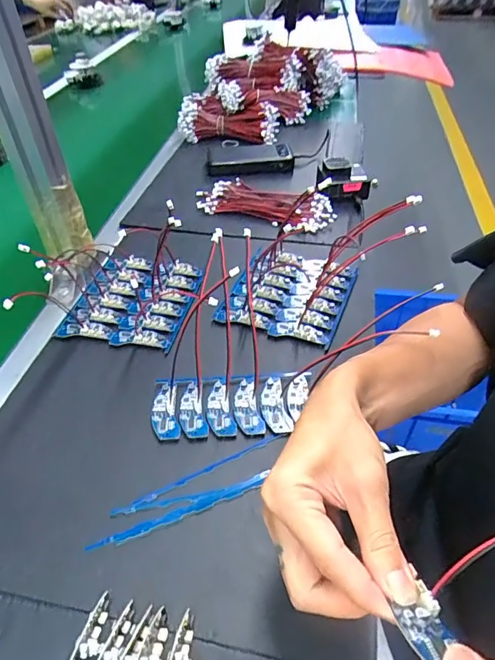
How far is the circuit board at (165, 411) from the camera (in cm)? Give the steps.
Edge pixels: (161, 382), (167, 441)
Actual size ≈ 5.7 cm
Size in pixels = √((167 − 161)² + (441 − 382)²) = 59 px
Focal length ≈ 440 px
Depth = focal length × actual size ÷ size in pixels = 440 × 5.7 ÷ 59 = 42.5 cm
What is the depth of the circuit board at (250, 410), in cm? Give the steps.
Edge pixels: (243, 378), (259, 435)
Actual size ≈ 5.7 cm
Size in pixels = √((259 − 243)² + (435 − 378)²) = 59 px
Depth = focal length × actual size ÷ size in pixels = 440 × 5.7 ÷ 59 = 42.5 cm
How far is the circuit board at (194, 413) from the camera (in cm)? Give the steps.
Edge pixels: (188, 384), (203, 439)
Actual size ≈ 5.5 cm
Size in pixels = √((203 − 188)² + (439 − 384)²) = 57 px
Depth = focal length × actual size ÷ size in pixels = 440 × 5.5 ÷ 57 = 42.5 cm
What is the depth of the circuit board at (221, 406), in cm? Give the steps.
Edge pixels: (216, 380), (232, 437)
Actual size ≈ 5.7 cm
Size in pixels = √((232 − 216)² + (437 − 380)²) = 59 px
Depth = focal length × actual size ÷ size in pixels = 440 × 5.7 ÷ 59 = 42.5 cm
